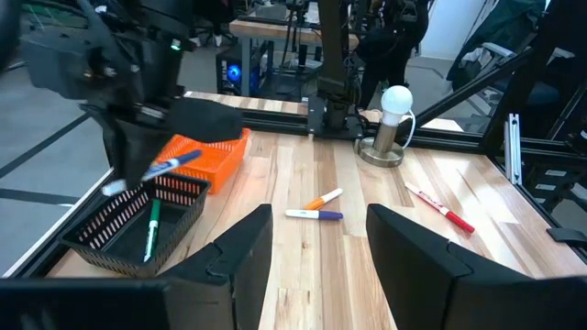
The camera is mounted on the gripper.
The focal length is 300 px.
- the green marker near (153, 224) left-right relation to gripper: Left
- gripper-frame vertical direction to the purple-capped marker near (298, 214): Down
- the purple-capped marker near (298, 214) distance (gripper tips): 35.6 centimetres
